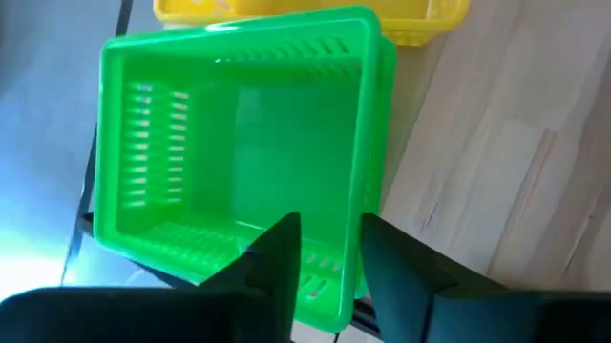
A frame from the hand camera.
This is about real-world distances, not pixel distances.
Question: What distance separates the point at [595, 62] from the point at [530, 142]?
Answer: about 8.2 cm

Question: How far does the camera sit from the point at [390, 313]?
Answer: about 7.9 cm

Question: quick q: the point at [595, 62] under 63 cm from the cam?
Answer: yes

